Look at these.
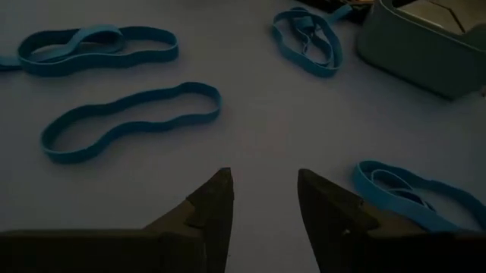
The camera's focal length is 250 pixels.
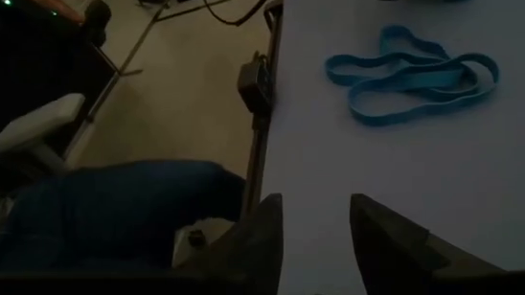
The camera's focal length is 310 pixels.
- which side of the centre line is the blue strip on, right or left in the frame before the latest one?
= left
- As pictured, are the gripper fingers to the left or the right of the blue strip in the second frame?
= left
